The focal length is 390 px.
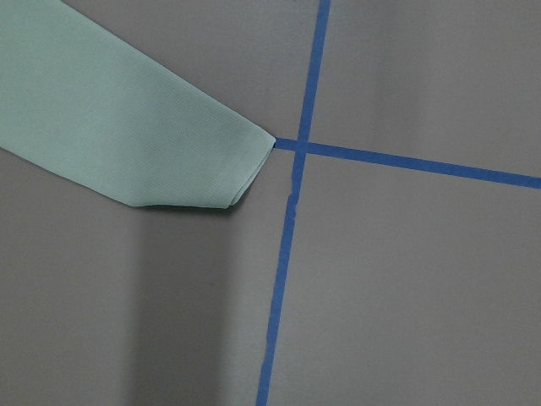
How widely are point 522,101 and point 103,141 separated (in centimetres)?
38.6

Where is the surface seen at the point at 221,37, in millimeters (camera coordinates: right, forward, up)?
(-45, 357, 150)

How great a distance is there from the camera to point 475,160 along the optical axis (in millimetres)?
356

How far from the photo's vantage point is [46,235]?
367 mm

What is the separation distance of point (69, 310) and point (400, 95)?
0.367 m

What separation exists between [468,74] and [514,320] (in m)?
0.229

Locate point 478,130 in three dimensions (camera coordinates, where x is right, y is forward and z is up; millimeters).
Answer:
(188, 355, 65)

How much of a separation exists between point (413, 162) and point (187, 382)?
0.965ft

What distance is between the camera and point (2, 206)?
14.44 inches

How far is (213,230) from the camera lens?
36.4cm

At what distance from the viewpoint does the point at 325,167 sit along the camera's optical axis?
1.179 ft

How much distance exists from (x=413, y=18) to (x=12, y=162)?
15.49 inches

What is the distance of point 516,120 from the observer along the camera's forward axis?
35.4cm

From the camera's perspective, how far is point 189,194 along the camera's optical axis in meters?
0.361

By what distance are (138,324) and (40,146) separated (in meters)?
0.190

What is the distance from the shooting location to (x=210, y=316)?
36.7cm

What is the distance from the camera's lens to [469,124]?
0.355 meters

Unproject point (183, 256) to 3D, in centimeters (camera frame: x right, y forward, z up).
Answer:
(-8.3, 36.5, -5.1)
